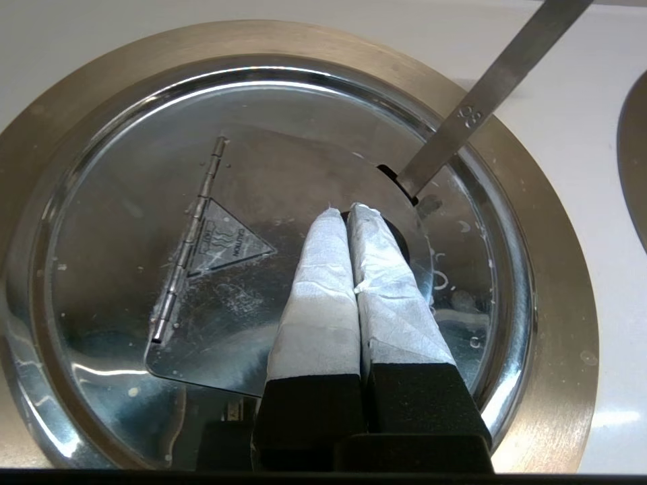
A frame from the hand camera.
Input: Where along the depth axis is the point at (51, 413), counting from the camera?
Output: around 0.160 meters
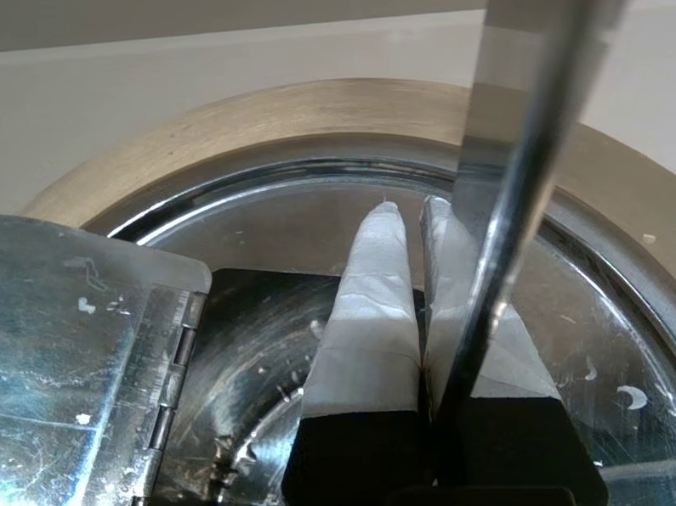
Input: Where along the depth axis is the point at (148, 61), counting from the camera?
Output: around 0.249 meters
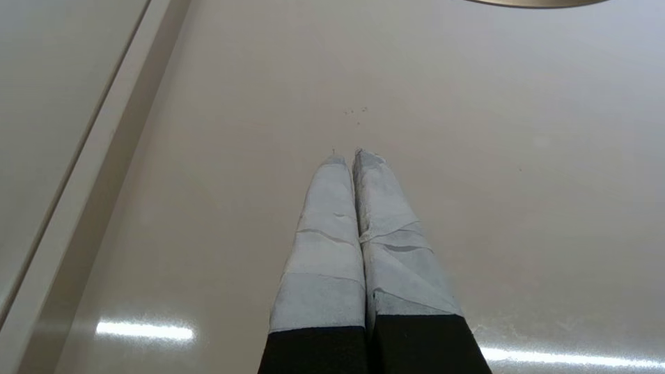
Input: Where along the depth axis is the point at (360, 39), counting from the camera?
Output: around 0.357 meters
